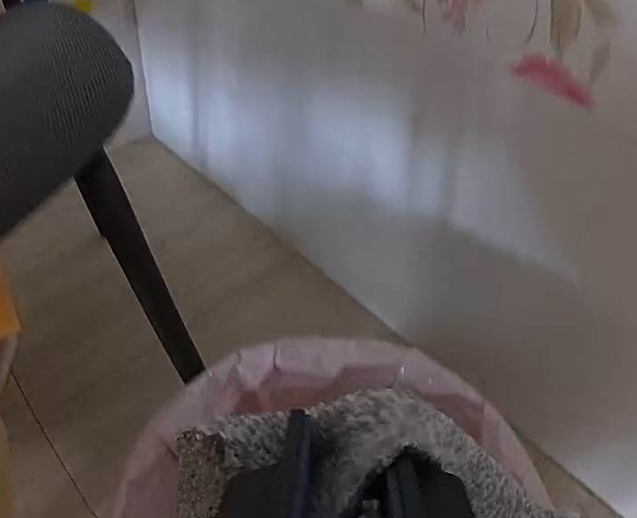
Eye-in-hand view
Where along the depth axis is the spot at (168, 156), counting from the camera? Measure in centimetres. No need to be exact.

103

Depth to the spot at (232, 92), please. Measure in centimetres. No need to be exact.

77

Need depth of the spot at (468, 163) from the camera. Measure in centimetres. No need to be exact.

51

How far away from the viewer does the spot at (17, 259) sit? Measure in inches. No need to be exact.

33

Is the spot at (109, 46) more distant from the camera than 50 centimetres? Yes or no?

No

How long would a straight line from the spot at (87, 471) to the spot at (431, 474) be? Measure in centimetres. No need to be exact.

63

